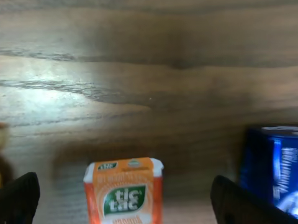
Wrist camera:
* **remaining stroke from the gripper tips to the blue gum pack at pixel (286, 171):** 0.3 inches
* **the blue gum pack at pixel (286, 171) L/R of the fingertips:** right
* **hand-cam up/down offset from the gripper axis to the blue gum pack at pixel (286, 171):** up 0.3 inches
